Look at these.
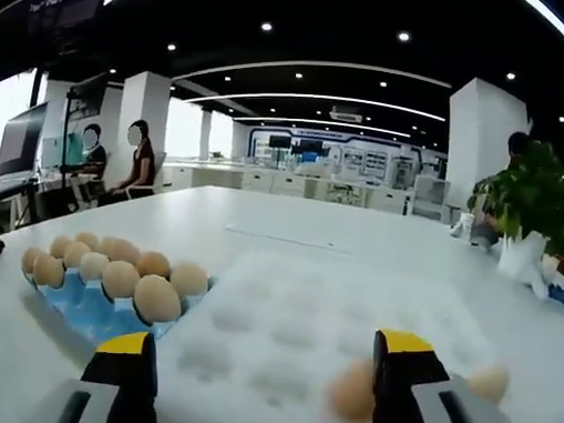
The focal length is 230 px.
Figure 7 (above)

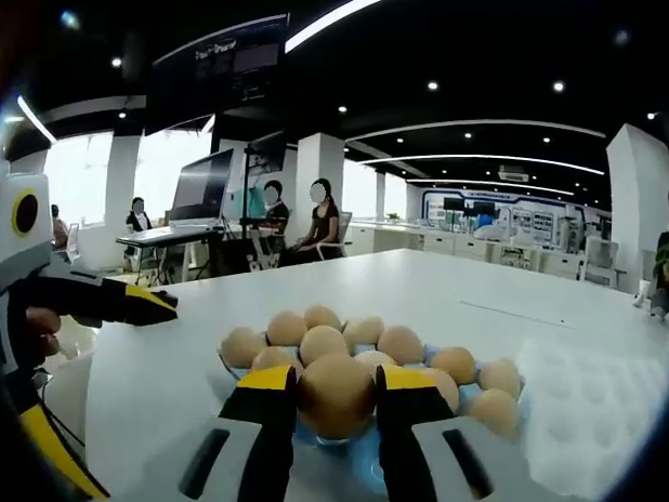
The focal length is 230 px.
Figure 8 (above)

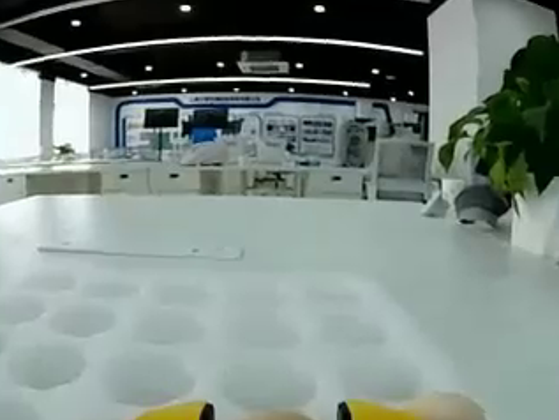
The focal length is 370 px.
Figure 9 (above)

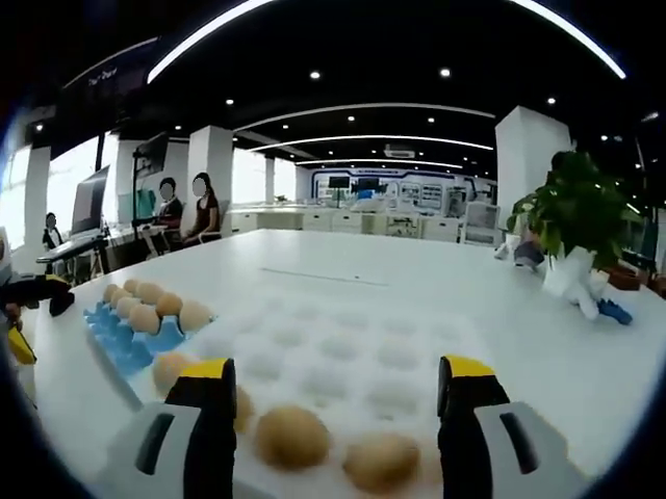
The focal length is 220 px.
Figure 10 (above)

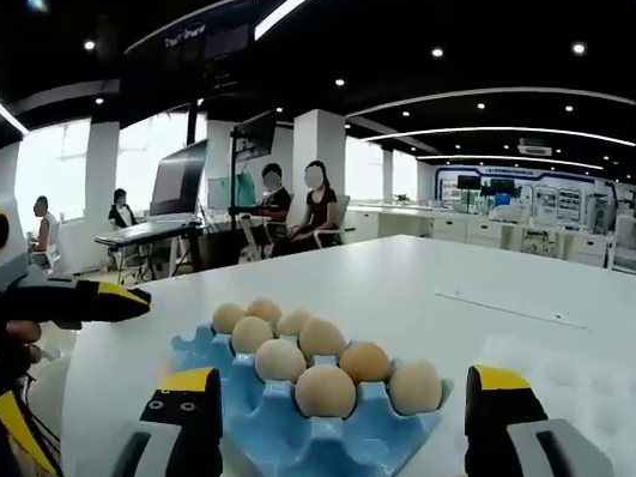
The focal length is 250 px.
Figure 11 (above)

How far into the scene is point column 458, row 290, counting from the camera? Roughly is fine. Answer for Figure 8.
about 0.5 m

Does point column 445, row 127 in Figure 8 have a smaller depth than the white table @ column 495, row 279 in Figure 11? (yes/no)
no

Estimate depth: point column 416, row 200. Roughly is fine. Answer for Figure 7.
about 2.5 m

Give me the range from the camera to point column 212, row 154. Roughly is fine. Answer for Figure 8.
about 0.7 m

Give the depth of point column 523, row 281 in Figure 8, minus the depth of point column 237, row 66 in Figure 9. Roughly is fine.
-5.3 m

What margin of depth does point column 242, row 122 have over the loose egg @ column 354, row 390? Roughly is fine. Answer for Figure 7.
about 5.9 m

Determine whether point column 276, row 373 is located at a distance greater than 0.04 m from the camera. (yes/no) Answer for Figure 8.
yes

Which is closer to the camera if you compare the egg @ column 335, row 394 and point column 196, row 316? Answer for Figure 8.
the egg @ column 335, row 394

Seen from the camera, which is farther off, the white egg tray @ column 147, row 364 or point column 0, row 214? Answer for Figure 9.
point column 0, row 214

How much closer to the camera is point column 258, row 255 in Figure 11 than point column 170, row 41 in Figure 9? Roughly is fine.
2.9 m

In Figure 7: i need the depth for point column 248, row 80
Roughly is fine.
about 4.8 m

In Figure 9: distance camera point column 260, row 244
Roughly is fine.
about 0.5 m

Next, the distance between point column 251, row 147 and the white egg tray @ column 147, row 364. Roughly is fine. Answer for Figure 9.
about 3.4 m

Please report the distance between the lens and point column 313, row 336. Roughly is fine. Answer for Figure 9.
about 0.2 m

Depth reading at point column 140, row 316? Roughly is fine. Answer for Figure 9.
about 0.2 m

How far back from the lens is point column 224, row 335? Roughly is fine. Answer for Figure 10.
about 0.2 m

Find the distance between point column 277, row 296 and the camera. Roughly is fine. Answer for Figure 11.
about 0.4 m

